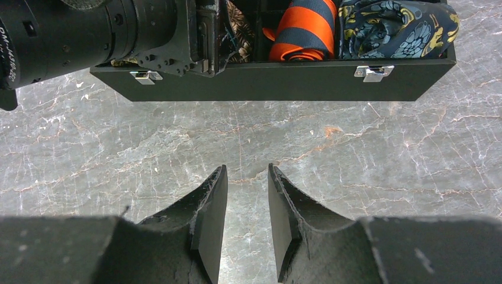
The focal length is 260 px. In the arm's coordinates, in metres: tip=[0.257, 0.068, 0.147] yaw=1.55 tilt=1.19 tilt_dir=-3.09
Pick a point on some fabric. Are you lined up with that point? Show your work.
Fabric: pixel (392, 29)
Spot straight below the gripper: (269, 194)
Offset right in the image ≈ 0.114 m
Offset up in the image ≈ 0.126 m
Image right, in the arm's axes = (cos(yaw), sin(yaw)) = (cos(1.55), sin(1.55)) = (0.021, 1.000)
Image up, in the arm's axes = (-sin(yaw), cos(yaw)) = (-1.000, 0.021)
Move = offset right × image right + offset up × image up = 0.114 × (0.021, 1.000) + 0.126 × (-1.000, 0.021) = (-0.124, 0.117) m
Goal = tip + move = (0.257, 0.068) + (-0.124, 0.117) = (0.133, 0.185) m
Length of the move = √((-0.124)² + 0.117²) = 0.170 m
Lined up (within 0.02 m)? 0.170 ≥ 0.02, so no
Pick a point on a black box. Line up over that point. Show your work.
Black box: pixel (327, 80)
Spot straight below the gripper: (269, 194)
Offset right in the image ≈ 0.064 m
Offset up in the image ≈ 0.106 m
Image right, in the arm's axes = (cos(yaw), sin(yaw)) = (cos(1.55), sin(1.55)) = (0.021, 1.000)
Image up, in the arm's axes = (-sin(yaw), cos(yaw)) = (-1.000, 0.021)
Move = offset right × image right + offset up × image up = 0.064 × (0.021, 1.000) + 0.106 × (-1.000, 0.021) = (-0.105, 0.066) m
Goal = tip + move = (0.257, 0.068) + (-0.105, 0.066) = (0.152, 0.134) m
Length of the move = √((-0.105)² + 0.066²) = 0.124 m
Lined up already (within 0.02 m)? 0.124 ≥ 0.02, so no
